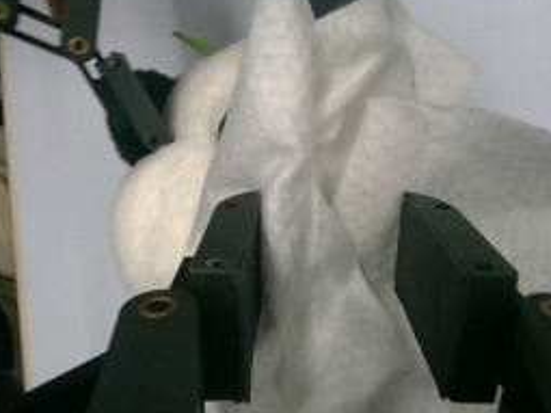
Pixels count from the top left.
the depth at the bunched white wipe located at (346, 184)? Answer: Approximately 0.110 metres.
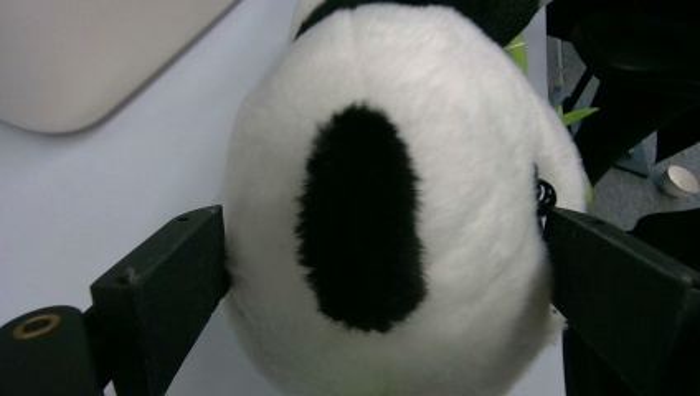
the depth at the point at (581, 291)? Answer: Approximately 0.080 metres.
